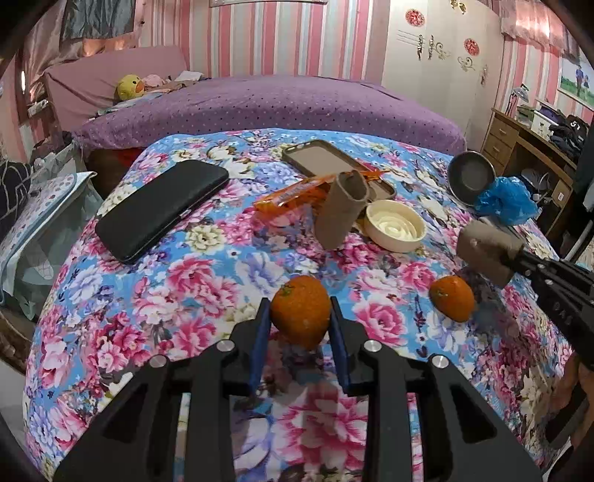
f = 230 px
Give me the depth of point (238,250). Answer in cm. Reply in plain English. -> Point (238,250) lies at roughly 18 cm from the camera.
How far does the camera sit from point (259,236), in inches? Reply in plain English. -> Point (259,236) is at a depth of 8 in.
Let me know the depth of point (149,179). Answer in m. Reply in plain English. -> The z-distance from the camera to point (149,179) is 0.24 m.
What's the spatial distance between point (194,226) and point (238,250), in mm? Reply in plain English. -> The vector from point (194,226) to point (238,250) has a length of 54 mm.
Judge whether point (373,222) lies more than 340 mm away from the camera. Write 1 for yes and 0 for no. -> 0
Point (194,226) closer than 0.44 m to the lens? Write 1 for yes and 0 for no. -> 1
